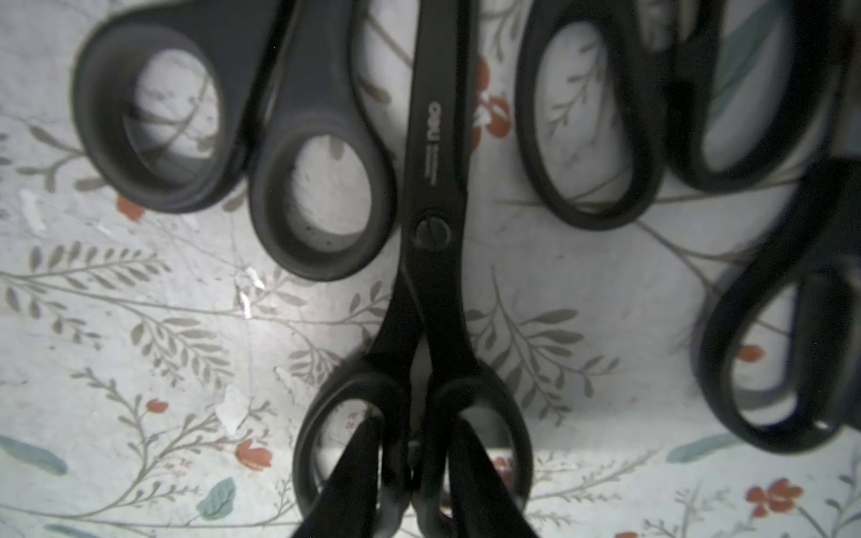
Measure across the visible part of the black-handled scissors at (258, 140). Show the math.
True size: about 6.4 cm
Edge pixels: (81, 140), (379, 140)
Size in pixels = 379 - 81 = 298 px
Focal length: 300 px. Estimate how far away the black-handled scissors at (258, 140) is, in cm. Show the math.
Depth = focal length * true size / size in pixels = 300 * 6.4 / 298 = 6.4 cm
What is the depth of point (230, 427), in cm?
9.6
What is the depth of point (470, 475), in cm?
7.1
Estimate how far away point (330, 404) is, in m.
0.085
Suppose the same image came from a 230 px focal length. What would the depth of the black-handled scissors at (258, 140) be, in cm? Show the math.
Depth = focal length * true size / size in pixels = 230 * 6.4 / 298 = 4.9 cm
